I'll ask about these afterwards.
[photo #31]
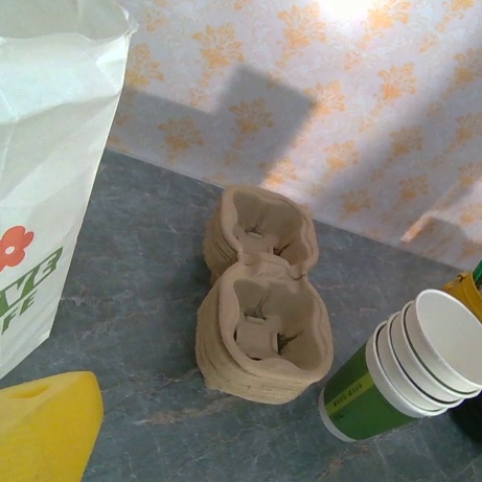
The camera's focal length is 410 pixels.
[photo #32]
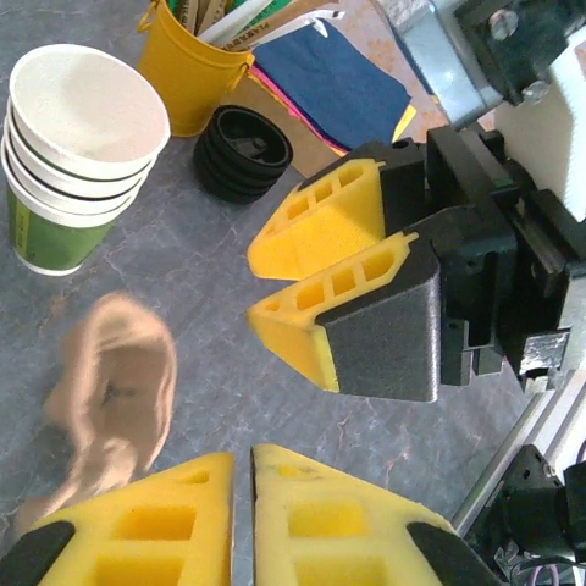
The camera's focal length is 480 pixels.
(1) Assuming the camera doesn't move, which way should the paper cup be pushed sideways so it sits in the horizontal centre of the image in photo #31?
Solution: Left
